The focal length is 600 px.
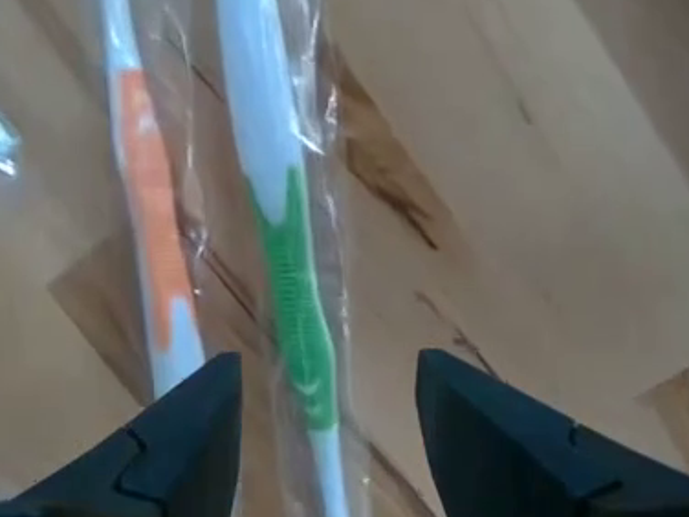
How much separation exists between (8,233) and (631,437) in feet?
0.496

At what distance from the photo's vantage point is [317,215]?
5.18 inches

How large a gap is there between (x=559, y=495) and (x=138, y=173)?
0.102 m

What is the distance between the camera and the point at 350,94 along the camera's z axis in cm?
12.7

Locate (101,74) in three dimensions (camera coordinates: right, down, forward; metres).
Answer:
(-0.054, -0.041, 0.126)

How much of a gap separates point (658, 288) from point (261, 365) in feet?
0.291

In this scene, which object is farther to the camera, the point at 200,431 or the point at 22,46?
the point at 22,46

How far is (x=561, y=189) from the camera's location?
0.130m

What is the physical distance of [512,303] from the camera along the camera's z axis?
0.135 m

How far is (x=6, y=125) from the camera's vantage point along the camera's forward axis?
128 mm

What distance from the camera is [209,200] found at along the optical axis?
0.131 meters

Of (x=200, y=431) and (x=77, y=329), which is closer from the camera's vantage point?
(x=200, y=431)

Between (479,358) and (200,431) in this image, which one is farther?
(479,358)

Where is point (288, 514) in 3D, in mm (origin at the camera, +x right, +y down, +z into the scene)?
(-14, 63, 144)

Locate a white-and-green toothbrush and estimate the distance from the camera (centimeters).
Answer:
[299, 288], 12.8 centimeters

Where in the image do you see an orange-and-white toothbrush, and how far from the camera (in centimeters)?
[153, 215], 12.9 centimeters

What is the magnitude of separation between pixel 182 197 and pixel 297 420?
2.30 inches

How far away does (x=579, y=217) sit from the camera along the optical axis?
0.431 ft

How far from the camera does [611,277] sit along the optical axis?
0.439ft
